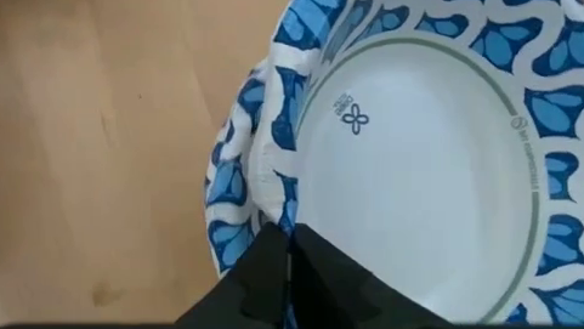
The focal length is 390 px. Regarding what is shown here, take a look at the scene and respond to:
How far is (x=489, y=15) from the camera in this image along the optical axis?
0.165 meters

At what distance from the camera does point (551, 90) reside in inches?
6.84

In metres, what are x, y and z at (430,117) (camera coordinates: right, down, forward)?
(0.059, -0.020, 0.174)

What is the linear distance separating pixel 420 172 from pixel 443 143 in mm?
17

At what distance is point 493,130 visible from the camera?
0.592 ft

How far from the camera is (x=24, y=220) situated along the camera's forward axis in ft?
0.687

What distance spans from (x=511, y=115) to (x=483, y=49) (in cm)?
3.2

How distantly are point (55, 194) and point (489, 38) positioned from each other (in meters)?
0.233

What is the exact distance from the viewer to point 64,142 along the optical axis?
0.220 m

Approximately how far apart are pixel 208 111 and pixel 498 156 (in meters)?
0.153

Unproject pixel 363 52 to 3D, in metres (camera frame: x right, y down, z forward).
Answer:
(0.027, -0.043, 0.157)

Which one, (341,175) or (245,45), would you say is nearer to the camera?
(341,175)

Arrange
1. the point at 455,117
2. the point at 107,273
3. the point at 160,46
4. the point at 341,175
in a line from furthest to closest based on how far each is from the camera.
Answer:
1. the point at 160,46
2. the point at 107,273
3. the point at 455,117
4. the point at 341,175

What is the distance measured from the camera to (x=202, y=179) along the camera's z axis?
22.6 cm

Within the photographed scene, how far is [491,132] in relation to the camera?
181 millimetres

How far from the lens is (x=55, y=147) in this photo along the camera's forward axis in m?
0.218

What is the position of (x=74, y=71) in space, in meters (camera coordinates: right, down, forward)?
(-0.132, -0.057, 0.227)

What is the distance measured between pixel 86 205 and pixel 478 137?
0.206 metres

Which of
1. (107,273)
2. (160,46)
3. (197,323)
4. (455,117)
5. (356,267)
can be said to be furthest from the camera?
(160,46)

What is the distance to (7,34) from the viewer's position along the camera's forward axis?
225mm

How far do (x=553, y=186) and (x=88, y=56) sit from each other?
9.98 inches

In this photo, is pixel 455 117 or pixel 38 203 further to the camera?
pixel 38 203

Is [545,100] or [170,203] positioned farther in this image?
[170,203]
